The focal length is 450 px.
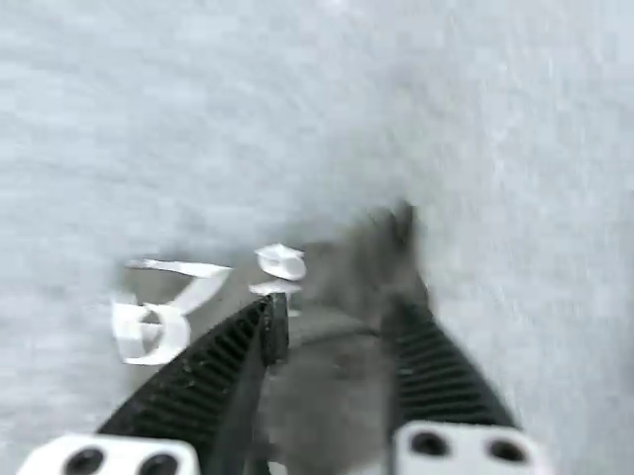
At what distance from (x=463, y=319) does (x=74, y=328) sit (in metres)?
0.207

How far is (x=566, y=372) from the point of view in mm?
281

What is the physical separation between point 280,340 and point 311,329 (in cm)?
7.3

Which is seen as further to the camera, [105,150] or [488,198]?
[488,198]

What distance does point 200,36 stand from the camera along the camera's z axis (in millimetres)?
234

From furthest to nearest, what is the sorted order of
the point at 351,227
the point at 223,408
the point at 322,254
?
1. the point at 351,227
2. the point at 322,254
3. the point at 223,408

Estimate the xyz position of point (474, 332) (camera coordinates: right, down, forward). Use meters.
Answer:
(0.099, 0.059, 0.266)

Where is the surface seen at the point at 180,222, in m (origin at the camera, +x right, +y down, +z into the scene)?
(-0.063, -0.005, 0.227)

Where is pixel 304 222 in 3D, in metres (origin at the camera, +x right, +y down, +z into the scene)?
(-0.001, -0.005, 0.243)

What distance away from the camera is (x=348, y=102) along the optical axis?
0.253 m

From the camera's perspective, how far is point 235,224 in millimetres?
233

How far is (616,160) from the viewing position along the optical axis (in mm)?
305

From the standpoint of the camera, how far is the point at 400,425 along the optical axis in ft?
0.269

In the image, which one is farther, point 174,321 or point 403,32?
point 403,32

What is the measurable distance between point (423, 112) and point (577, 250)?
13.4cm

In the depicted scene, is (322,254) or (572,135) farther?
(572,135)

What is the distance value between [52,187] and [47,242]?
0.026 meters

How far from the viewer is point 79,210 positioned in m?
0.217

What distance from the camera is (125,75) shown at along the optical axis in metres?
0.226

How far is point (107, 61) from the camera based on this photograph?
0.736ft

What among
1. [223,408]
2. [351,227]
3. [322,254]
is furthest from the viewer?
[351,227]

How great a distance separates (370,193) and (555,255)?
0.421ft

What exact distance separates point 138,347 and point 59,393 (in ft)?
0.131
